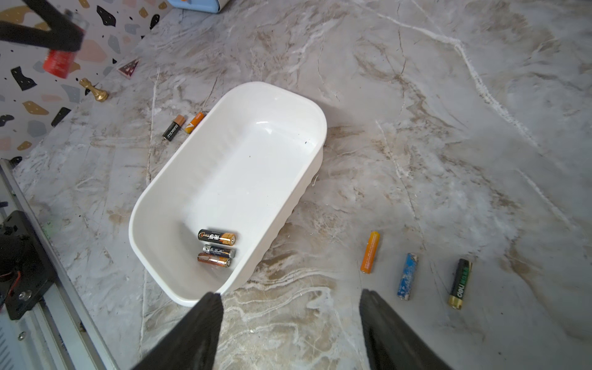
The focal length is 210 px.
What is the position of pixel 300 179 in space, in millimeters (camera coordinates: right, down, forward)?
(9, -4, 212)

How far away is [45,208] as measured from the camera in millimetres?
390

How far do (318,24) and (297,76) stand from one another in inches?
5.01

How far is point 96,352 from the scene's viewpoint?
262 mm

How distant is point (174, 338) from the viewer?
6.6cm

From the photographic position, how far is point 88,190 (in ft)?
1.245

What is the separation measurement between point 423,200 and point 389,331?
208mm

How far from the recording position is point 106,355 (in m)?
0.257

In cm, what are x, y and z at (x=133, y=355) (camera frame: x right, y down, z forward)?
(-19.0, 19.3, 25.0)

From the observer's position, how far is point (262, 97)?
29.5 centimetres

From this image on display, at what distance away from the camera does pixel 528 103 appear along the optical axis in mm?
251

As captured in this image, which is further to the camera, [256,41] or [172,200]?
[256,41]

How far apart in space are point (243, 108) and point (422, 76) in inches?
10.50

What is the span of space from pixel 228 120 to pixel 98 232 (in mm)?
275

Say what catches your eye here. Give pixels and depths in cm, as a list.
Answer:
- blue battery (407, 276): 20.6 cm
- black-and-green battery (460, 284): 19.4 cm

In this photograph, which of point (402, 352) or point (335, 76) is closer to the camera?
point (402, 352)

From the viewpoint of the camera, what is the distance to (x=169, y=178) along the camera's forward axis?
27.0 centimetres

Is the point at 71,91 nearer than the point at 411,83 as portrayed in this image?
No
